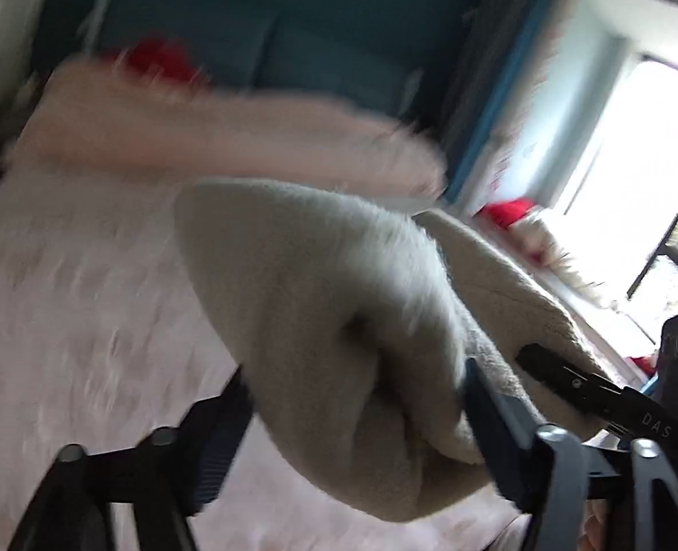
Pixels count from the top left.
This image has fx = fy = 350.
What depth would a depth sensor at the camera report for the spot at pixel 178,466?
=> approx. 0.07 m
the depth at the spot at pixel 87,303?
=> approx. 0.46 m
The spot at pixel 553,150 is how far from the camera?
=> approx. 2.13 m
